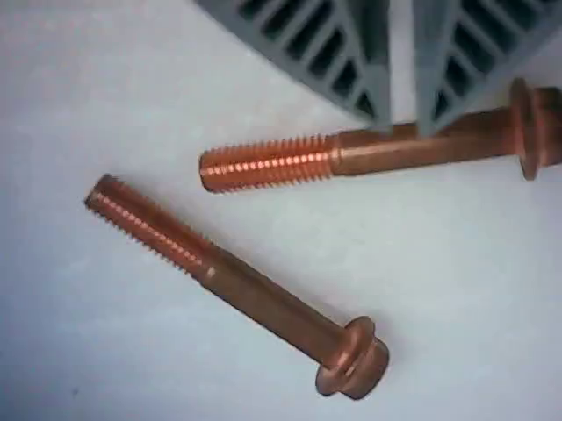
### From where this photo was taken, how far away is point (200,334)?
About 0.169 m

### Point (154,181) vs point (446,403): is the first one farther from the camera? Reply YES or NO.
YES

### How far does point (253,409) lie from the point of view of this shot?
About 0.156 m

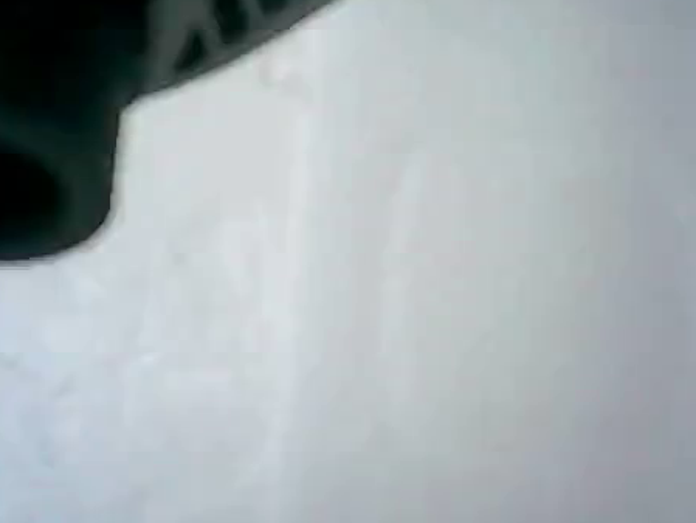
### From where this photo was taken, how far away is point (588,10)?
About 0.239 m

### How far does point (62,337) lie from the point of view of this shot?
About 0.253 m

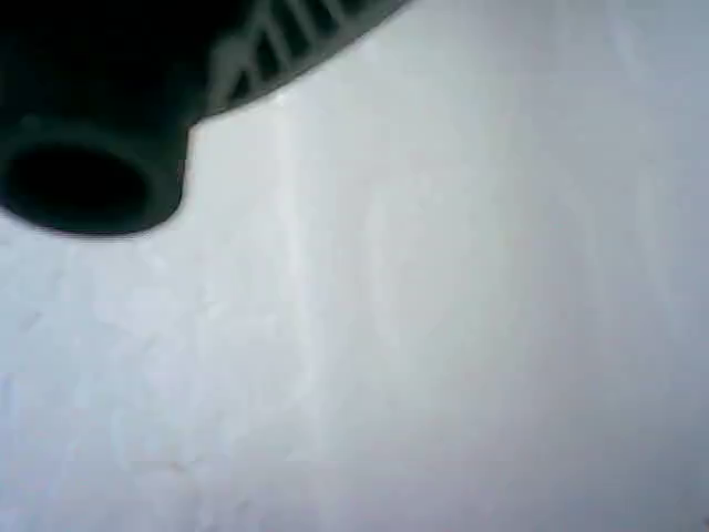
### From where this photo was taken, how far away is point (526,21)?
About 0.209 m

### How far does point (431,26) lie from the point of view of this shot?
About 0.210 m

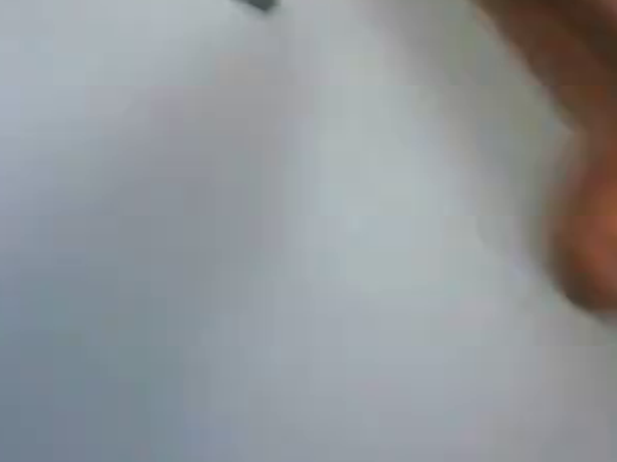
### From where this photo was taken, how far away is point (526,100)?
About 0.138 m

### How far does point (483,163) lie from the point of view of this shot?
About 0.144 m

